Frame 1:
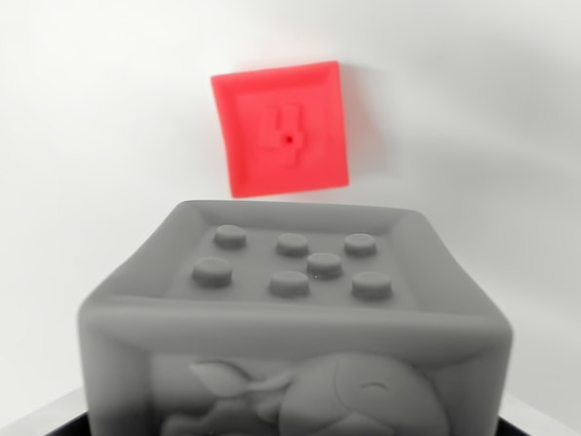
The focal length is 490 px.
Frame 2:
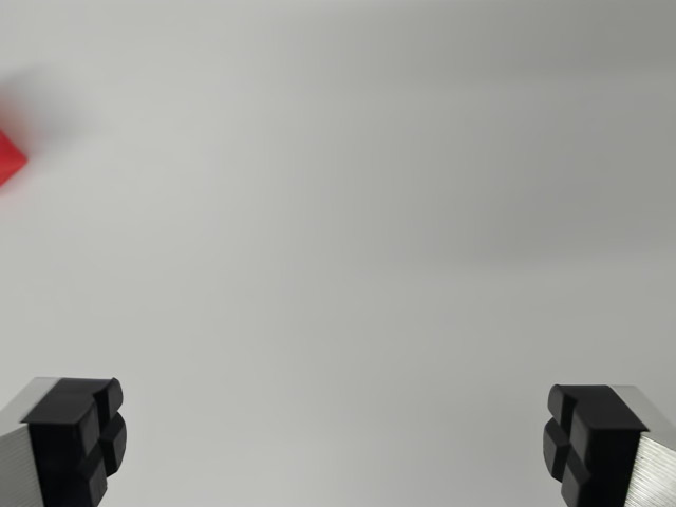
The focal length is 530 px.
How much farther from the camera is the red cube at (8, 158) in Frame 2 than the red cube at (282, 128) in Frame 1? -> 15.4 centimeters
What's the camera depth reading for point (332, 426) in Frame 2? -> 46.6 centimeters
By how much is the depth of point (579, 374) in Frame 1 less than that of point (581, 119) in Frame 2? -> 8.0 centimeters
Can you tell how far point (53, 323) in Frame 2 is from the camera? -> 43.4 centimeters
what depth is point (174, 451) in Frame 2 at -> 47.5 centimeters
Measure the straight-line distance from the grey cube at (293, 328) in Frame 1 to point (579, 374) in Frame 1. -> 30.4 centimeters
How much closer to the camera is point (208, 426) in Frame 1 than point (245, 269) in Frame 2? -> 34.5 centimeters
